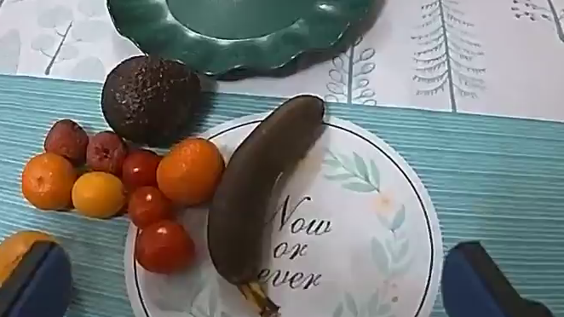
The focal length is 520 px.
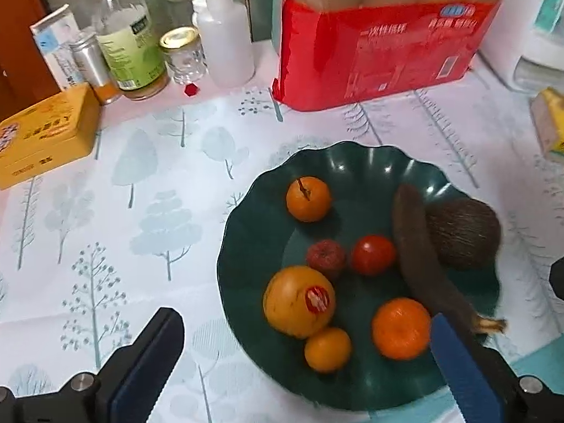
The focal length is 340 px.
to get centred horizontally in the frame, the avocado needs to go left.
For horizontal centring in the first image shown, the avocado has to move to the right.
